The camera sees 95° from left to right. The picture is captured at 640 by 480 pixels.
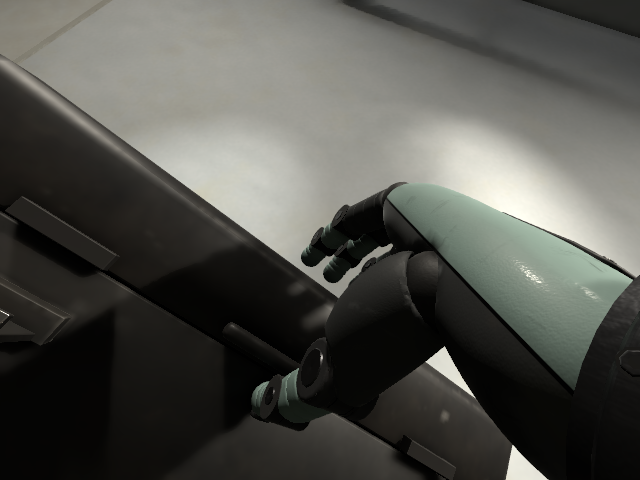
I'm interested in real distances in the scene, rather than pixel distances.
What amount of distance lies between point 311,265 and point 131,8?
1740mm

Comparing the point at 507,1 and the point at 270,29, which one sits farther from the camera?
the point at 507,1

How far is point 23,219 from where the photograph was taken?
114 millimetres

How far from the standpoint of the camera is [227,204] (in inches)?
36.21

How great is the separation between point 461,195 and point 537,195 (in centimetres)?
108.4

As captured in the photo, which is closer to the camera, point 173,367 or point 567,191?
point 173,367

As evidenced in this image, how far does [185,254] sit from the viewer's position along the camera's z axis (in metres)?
0.142

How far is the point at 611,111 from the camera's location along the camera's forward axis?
1.087 metres

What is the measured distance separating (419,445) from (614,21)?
193.5 cm

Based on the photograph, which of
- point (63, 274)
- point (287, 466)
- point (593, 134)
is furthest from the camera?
point (593, 134)

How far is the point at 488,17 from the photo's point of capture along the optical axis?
1299mm

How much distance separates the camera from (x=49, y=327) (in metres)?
0.113

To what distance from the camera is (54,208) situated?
0.124 meters

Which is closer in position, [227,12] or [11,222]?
[11,222]

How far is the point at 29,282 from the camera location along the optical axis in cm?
11.8

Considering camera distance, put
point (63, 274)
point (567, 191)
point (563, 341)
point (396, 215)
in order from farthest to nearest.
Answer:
point (567, 191), point (63, 274), point (396, 215), point (563, 341)

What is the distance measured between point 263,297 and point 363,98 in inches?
44.08

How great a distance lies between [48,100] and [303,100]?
1.070 metres

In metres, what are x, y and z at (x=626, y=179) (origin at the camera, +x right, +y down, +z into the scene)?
(1.019, -0.201, 0.970)

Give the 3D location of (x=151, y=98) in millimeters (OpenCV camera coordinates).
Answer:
(-631, -530, 1092)

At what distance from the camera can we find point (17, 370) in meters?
0.114

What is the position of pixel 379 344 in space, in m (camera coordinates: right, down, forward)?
(0.016, 0.027, 0.076)
